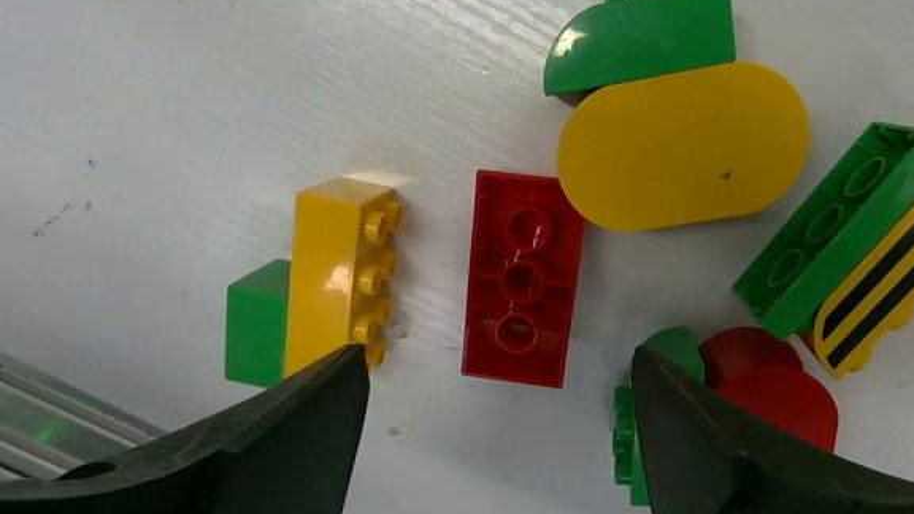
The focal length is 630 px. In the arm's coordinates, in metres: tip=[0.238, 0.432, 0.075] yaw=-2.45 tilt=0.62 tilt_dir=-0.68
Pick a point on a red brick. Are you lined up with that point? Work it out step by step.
Red brick: pixel (521, 276)
Where the gripper would land if lowered straight down: (519, 315)
Error right in the picture ≈ 0.000 m
Error up in the picture ≈ 0.011 m
Picture right, in the arm's axes = (cos(yaw), sin(yaw)) = (cos(-2.45), sin(-2.45)) = (-0.770, -0.638)
Picture up, in the arm's axes = (-sin(yaw), cos(yaw)) = (0.638, -0.770)
Move = error right × picture right + error up × picture up = 0.000 × (-0.770, -0.638) + 0.011 × (0.638, -0.770) = (0.007, -0.008) m
Target = tip + move = (0.238, 0.432) + (0.007, -0.008) = (0.245, 0.424) m
Distance to move = √(0.007² + (-0.008)²) = 0.011 m
Lined up (within 0.02 m)? 0.011 < 0.02, so yes
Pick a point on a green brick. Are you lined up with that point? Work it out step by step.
Green brick: pixel (841, 224)
Where the gripper would land if lowered straight down: (519, 315)
Error right in the picture ≈ 0.086 m
Error up in the picture ≈ 0.030 m
Picture right, in the arm's axes = (cos(yaw), sin(yaw)) = (cos(-2.45), sin(-2.45)) = (-0.770, -0.638)
Picture up, in the arm's axes = (-sin(yaw), cos(yaw)) = (0.638, -0.770)
Move = error right × picture right + error up × picture up = 0.086 × (-0.770, -0.638) + 0.030 × (0.638, -0.770) = (-0.047, -0.078) m
Target = tip + move = (0.238, 0.432) + (-0.047, -0.078) = (0.191, 0.354) m
Distance to move = √((-0.047)² + (-0.078)²) = 0.091 m
Lined up (within 0.02 m)? 0.091 ≥ 0.02, so no
